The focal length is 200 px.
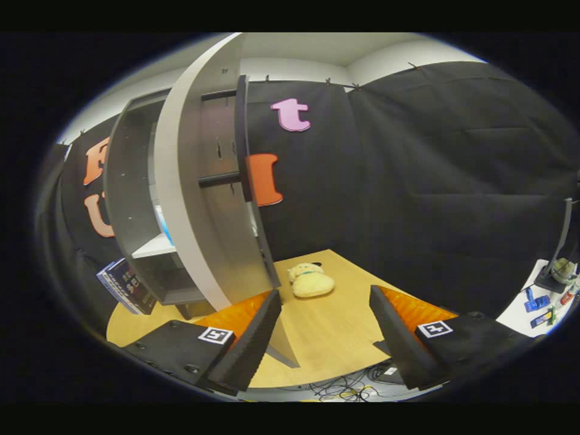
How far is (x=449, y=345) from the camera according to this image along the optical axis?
0.147ft

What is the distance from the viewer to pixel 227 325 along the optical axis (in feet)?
0.313

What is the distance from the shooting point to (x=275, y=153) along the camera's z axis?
991 millimetres

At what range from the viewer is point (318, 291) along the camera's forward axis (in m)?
0.649

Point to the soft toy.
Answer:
[311, 281]

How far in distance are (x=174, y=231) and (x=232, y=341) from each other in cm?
7.6

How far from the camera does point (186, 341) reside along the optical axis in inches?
2.62

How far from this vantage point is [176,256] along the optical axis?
83.2 cm

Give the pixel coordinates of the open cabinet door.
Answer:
(195, 199)

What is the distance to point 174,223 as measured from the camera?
0.336ft

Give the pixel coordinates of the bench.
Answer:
(328, 338)

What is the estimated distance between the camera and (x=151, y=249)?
46.1 cm

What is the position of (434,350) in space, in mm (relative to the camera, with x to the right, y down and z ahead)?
(58, 65, 47)

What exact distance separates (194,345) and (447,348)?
113mm

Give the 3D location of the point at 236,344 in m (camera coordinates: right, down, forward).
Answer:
(-0.030, 0.071, 0.077)
